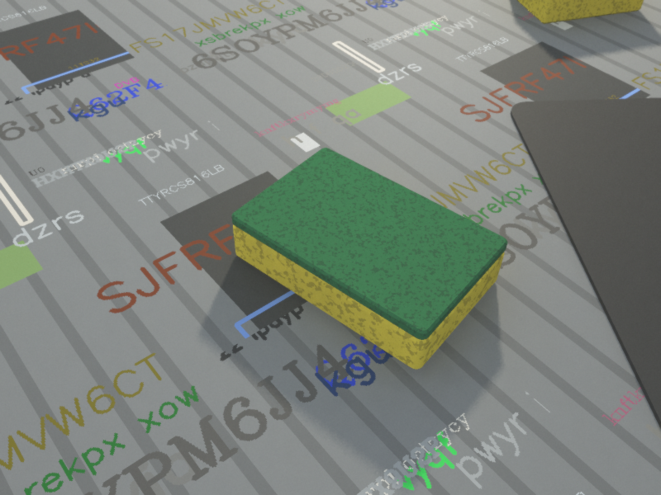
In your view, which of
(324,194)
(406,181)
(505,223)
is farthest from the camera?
(406,181)

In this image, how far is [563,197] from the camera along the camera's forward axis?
0.37 metres

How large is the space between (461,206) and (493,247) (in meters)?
0.07

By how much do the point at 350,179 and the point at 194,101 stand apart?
0.15 m

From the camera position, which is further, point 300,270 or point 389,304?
point 300,270

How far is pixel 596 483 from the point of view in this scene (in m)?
0.26

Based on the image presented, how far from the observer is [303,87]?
0.45 metres

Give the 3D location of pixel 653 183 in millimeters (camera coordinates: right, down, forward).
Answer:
(183, -36, 380)

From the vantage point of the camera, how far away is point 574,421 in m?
0.27

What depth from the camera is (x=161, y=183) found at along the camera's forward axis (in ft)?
1.23

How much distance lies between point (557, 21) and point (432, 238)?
30.0cm

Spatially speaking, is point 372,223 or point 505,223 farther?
point 505,223

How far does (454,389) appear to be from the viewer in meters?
0.28

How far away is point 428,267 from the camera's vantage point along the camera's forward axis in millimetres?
295

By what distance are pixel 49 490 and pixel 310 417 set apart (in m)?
0.10

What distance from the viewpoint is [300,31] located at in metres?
0.50

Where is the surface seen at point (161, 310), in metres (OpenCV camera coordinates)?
(-0.078, 0.029, 0.310)
